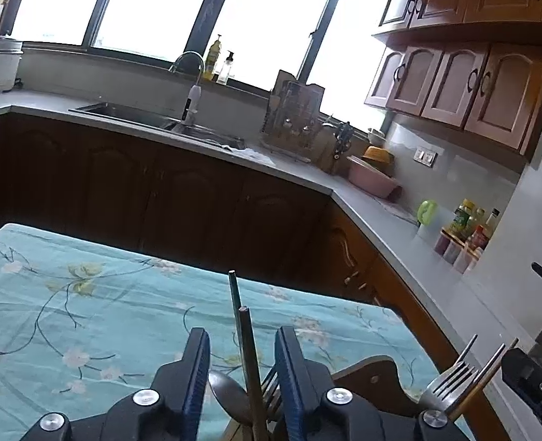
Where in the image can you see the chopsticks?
(250, 366)

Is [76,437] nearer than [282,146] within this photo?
Yes

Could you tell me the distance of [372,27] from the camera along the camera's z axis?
181.0 centimetres

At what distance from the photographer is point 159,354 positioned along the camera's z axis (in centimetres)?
34.5

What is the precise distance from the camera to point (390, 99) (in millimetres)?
1691

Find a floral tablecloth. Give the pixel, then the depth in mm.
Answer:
(4, 341), 249 mm

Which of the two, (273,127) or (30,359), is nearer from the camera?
(30,359)

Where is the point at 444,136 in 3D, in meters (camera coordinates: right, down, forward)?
(0.939, -0.471, 1.542)

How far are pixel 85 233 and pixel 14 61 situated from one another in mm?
1132

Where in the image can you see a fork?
(271, 387)

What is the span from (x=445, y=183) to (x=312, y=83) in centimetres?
90.6

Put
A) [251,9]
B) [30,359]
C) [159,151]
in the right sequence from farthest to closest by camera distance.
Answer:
[251,9] → [159,151] → [30,359]

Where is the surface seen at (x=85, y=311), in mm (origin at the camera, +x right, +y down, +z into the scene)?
(-233, 110, 351)

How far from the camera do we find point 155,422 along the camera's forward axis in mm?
67

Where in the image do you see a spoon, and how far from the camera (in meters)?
(228, 398), 0.145 meters

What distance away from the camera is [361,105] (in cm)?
204.1

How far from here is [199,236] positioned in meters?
1.433

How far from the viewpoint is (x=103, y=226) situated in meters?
1.323

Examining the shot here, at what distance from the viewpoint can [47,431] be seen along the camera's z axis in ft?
0.169

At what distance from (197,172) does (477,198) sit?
4.251 ft

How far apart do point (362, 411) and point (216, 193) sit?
52.58 inches
